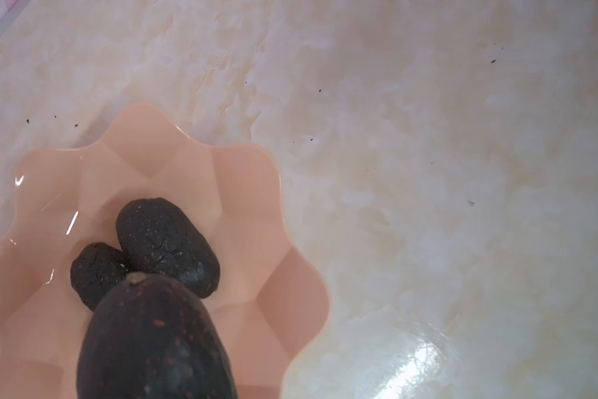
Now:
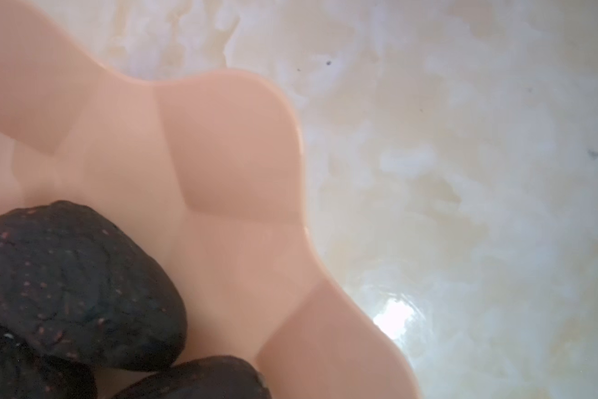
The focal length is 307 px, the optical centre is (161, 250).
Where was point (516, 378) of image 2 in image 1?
[423, 335]
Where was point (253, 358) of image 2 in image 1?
[255, 298]
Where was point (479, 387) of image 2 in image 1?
[400, 339]
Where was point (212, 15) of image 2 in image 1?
[245, 108]
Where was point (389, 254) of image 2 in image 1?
[344, 252]
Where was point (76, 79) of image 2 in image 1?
[174, 141]
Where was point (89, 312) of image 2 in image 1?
[173, 251]
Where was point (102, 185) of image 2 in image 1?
[176, 196]
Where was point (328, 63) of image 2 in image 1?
[312, 139]
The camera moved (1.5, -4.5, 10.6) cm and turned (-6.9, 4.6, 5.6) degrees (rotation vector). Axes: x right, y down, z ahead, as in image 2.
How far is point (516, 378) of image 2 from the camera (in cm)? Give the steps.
In image 1: (423, 335)
Lens distortion: small, but non-square pixels can throw off triangulation
Estimated depth ≈ 14.6 cm
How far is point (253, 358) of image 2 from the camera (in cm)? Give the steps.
In image 1: (255, 298)
Lens distortion: small, but non-square pixels can throw off triangulation
Estimated depth ≈ 13.3 cm
